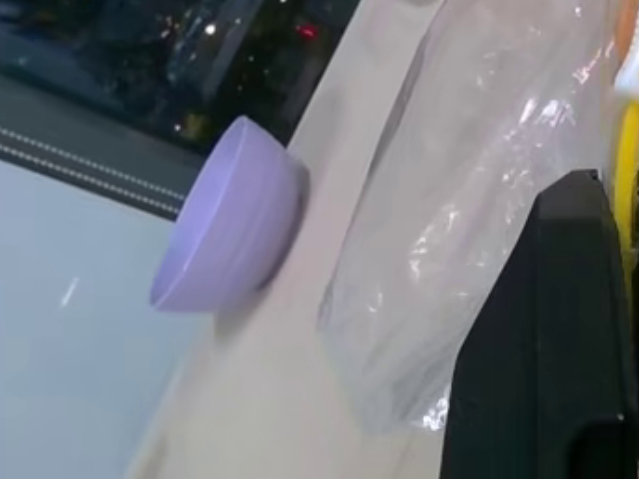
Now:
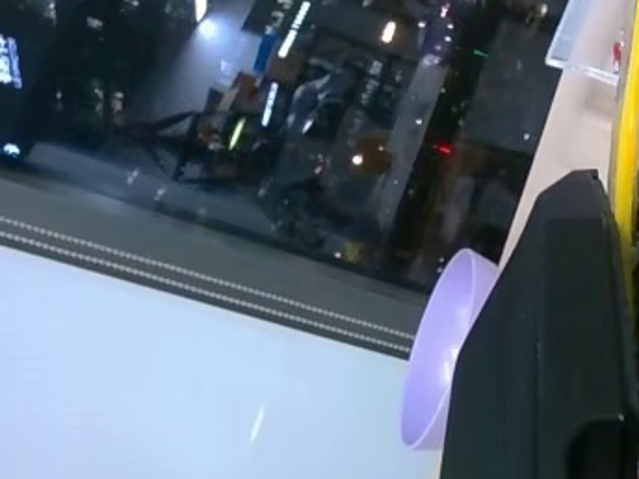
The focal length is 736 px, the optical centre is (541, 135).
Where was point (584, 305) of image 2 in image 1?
on the gripper
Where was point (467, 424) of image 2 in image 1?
on the gripper
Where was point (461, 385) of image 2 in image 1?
on the gripper
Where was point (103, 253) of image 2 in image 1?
out of view
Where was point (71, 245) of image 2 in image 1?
out of view
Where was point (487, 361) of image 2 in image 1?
on the gripper
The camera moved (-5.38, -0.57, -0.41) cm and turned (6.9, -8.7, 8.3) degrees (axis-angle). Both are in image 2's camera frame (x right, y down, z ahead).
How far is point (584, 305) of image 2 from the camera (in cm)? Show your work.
Same point in image 1: it moves with the camera, so can't triangulate
Depth: about 6.7 cm
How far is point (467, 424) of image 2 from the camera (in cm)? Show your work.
Same point in image 1: it moves with the camera, so can't triangulate
Depth: about 6.1 cm
